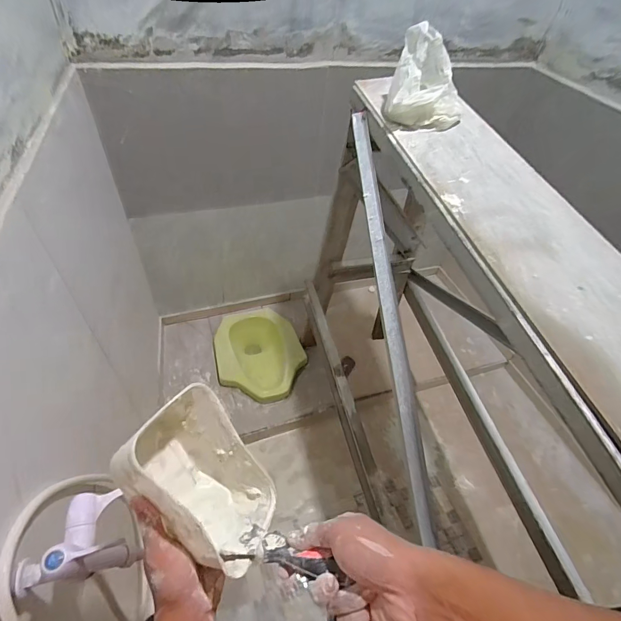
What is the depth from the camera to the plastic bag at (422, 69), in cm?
71.8
